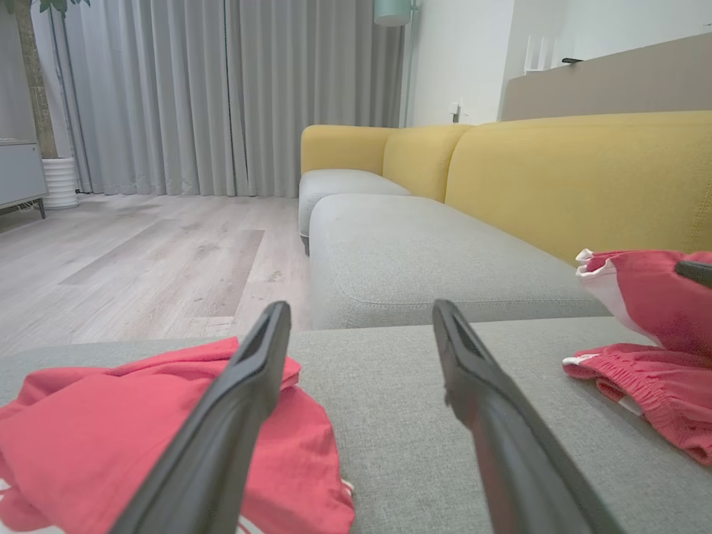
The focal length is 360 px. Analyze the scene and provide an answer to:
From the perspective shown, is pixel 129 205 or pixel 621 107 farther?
pixel 129 205

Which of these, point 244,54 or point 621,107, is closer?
point 621,107

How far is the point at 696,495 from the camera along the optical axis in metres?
0.21

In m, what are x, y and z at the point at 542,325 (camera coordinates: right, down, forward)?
(0.232, 0.073, 0.443)

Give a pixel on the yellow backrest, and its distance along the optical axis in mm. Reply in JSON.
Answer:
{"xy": [626, 178], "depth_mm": 724}

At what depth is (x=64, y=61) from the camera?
2.99m

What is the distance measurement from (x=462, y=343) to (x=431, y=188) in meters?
1.75

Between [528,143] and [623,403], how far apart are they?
96.1 cm

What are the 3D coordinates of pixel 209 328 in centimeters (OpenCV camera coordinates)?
(-45.9, 19.5, 112.8)

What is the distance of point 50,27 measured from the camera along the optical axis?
9.470 ft

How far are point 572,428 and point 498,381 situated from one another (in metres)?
0.25

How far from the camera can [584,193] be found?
0.83 metres

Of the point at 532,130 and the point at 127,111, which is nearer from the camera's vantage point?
the point at 532,130

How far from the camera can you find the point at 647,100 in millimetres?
1012

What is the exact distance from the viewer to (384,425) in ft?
0.86

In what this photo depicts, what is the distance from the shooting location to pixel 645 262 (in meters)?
0.29

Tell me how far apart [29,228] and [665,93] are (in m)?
3.02

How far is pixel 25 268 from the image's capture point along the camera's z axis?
5.029ft
